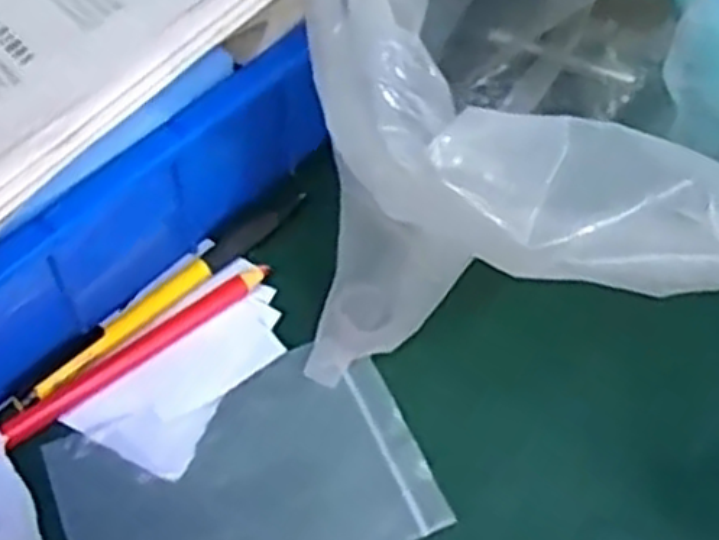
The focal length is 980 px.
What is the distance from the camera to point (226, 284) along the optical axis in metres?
0.389

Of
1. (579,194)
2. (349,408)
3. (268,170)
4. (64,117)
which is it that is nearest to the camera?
(579,194)

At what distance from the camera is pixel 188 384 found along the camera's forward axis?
37.1cm

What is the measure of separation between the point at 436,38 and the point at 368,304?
4.47 inches

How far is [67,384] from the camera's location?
1.203ft

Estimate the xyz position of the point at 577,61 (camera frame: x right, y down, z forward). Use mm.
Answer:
(90, -87, 414)

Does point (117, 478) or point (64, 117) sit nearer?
point (64, 117)

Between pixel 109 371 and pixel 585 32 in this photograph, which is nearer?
pixel 109 371

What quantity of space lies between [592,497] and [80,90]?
8.74 inches

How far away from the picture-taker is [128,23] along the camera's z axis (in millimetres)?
310

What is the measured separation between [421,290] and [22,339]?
0.491 feet

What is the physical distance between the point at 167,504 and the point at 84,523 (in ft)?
0.095

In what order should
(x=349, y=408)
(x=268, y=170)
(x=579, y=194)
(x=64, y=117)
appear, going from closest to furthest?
(x=579, y=194) → (x=64, y=117) → (x=349, y=408) → (x=268, y=170)

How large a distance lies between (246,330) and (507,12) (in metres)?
0.166

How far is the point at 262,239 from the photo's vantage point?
0.406 metres

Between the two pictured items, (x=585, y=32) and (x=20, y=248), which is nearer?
(x=20, y=248)

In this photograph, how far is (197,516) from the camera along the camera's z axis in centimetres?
35.1

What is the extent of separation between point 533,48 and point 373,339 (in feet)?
0.472

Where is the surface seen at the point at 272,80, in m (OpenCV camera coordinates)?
(-0.032, -0.070, 0.357)

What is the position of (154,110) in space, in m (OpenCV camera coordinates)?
(-0.069, -0.053, 0.321)

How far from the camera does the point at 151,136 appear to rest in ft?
1.079

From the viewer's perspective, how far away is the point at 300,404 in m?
0.370

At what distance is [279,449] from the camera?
1.193ft
